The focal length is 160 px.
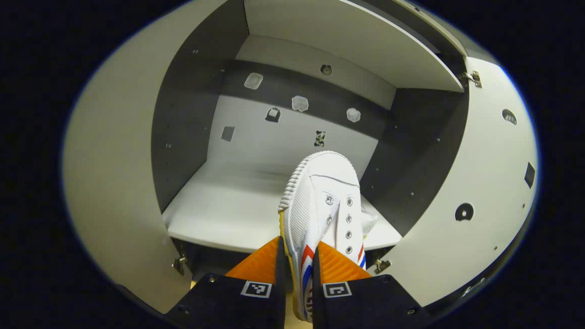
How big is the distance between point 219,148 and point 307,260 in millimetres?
371

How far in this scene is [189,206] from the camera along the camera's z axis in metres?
0.22

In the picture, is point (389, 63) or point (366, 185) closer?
point (389, 63)

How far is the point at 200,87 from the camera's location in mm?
215

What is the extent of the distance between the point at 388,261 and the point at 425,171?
27.5cm

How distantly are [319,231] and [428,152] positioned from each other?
0.34 metres

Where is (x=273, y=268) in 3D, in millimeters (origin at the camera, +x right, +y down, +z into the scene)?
(-14, 78, 85)

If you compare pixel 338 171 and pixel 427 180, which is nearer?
pixel 338 171

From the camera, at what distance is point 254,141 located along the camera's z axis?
0.40 m

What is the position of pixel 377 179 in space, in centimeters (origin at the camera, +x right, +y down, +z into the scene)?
(25.2, 4.9, 42.8)

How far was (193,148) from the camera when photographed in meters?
0.28

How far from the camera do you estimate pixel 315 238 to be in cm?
12.2

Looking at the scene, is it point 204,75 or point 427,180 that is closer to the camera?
point 204,75

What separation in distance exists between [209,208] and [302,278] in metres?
0.20

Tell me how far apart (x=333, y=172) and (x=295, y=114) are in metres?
0.28

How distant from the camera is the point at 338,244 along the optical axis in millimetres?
129

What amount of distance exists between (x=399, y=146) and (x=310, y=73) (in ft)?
1.07

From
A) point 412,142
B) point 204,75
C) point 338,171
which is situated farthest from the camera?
point 412,142

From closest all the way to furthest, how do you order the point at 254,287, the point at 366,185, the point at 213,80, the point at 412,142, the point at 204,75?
1. the point at 254,287
2. the point at 204,75
3. the point at 213,80
4. the point at 412,142
5. the point at 366,185

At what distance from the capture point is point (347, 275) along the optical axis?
0.07 m

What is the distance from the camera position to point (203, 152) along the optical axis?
1.155ft

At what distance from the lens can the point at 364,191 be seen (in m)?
0.47

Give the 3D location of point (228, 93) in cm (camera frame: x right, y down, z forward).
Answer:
(-15.7, -19.7, 33.3)
